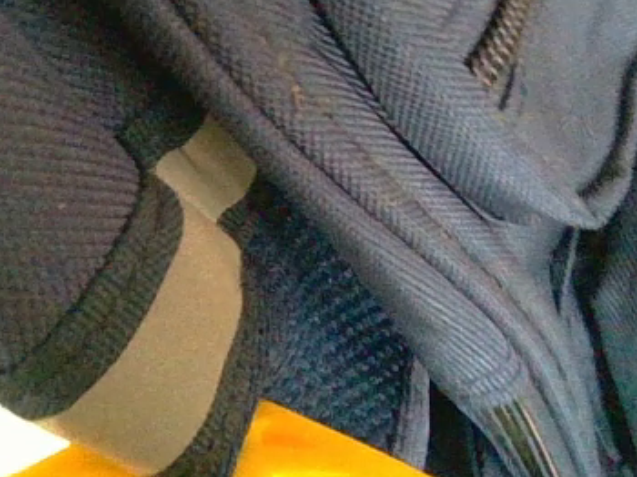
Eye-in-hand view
<question>what's the real distance point 101,416 to point 308,425</question>
<answer>~0.027 metres</answer>
<question>Distance between point 82,386 and point 40,248 please</question>
<answer>~0.013 metres</answer>
<question>Point 128,432 is how far from the camera?</question>
<answer>~0.067 metres</answer>
<question>Of the two, point 40,248 and point 308,425, which is closest to the camera?</question>
<answer>Point 40,248</answer>
<question>Point 155,88 or point 82,386, which one's closer?</question>
<answer>Point 82,386</answer>
<question>Is point 101,416 less than 0.08 metres out from the lens? Answer yes or no.</question>
<answer>Yes</answer>
<question>At what distance from the camera does point 303,445 appear?</question>
<answer>~0.080 metres</answer>
